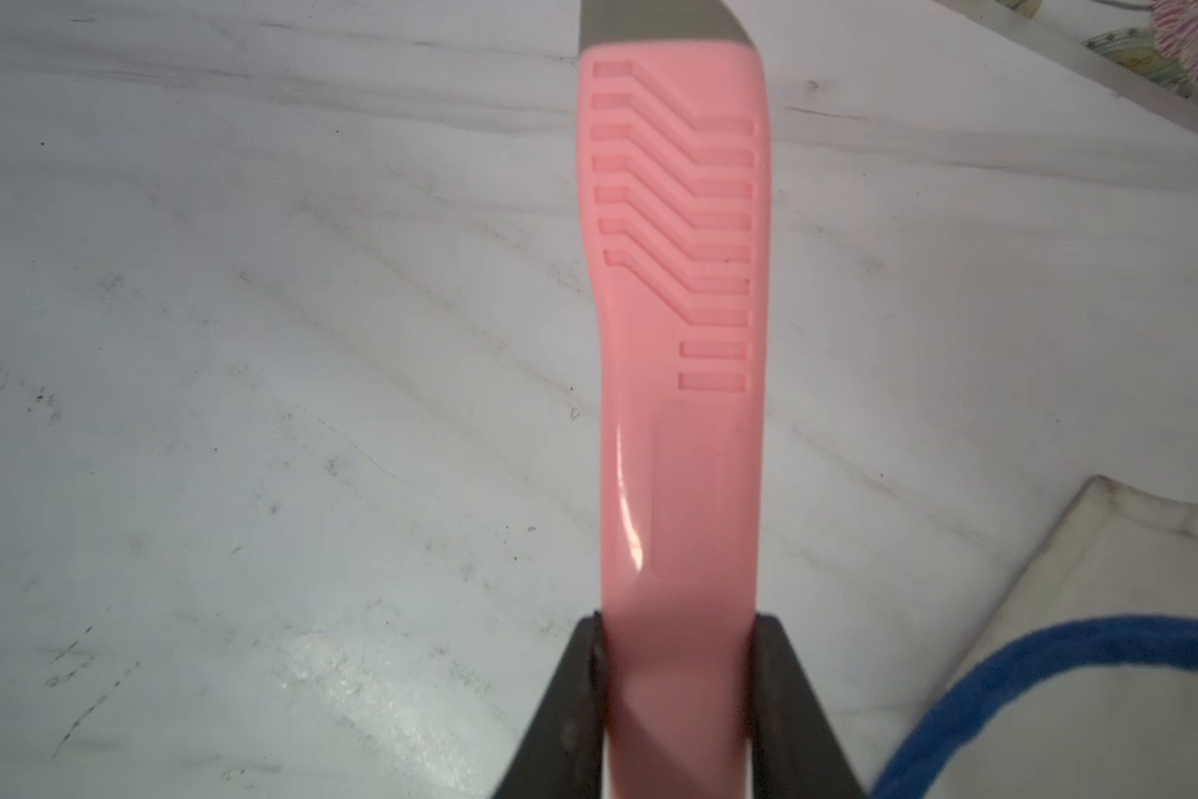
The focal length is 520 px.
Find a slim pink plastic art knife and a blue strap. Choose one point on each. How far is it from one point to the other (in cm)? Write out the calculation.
Slim pink plastic art knife: at (673, 104), depth ≈ 8.1 cm
Blue strap: at (956, 715), depth ≈ 21.3 cm
Gap across the image ≈ 21.0 cm
Depth gap = 21.3 - 8.1 = 13.2 cm
Distance = √(gap across the image² + depth gap²) = √(21.0² + 13.2²) = 24.8 cm
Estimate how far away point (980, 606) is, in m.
0.22
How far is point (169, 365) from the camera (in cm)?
25.0
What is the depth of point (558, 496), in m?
0.23
